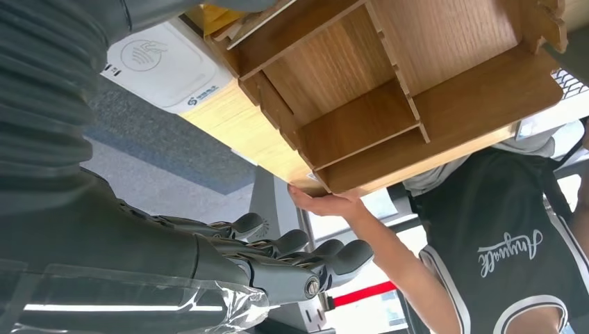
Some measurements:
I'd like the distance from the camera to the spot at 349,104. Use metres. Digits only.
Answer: 0.296
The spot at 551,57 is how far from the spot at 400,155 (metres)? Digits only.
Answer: 0.137
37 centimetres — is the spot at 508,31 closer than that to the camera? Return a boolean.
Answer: true
